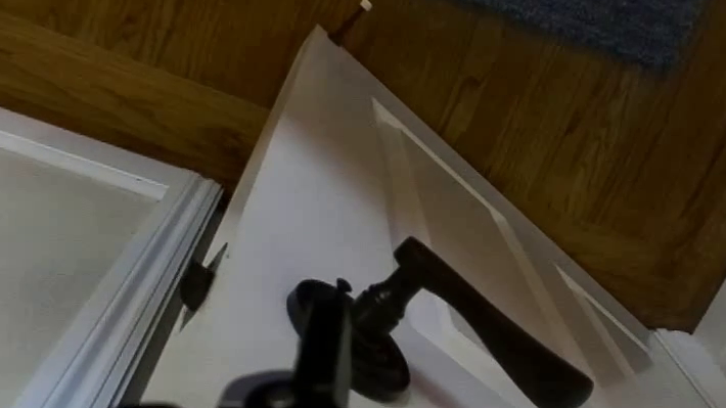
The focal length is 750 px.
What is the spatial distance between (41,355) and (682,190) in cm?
104.4

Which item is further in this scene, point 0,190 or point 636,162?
point 636,162

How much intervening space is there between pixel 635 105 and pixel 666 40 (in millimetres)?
110

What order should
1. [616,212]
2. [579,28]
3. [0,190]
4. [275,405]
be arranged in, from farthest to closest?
[616,212], [579,28], [0,190], [275,405]

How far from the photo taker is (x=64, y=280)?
33.22 inches

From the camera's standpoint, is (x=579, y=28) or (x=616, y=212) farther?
(x=616, y=212)

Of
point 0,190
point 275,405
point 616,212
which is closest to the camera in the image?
point 275,405

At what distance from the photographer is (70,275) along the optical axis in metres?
0.86

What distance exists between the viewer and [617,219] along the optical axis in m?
1.30

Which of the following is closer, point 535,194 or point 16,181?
point 16,181

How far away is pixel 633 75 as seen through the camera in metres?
1.22

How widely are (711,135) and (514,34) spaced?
388 mm

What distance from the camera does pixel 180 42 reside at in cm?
118.6

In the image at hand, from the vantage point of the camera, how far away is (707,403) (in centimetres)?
114.6

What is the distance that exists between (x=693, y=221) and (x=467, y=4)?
0.56 metres

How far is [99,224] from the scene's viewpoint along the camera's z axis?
1002 millimetres

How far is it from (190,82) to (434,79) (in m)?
0.38

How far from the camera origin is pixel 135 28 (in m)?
1.18

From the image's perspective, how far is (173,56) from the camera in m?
1.19

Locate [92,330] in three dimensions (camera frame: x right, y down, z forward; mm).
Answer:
(-270, 128, 763)

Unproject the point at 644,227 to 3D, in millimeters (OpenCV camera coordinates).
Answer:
(501, 41, 1305)

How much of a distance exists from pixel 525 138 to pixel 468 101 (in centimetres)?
11.5

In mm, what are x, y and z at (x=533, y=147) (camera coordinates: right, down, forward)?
(286, -93, 1251)
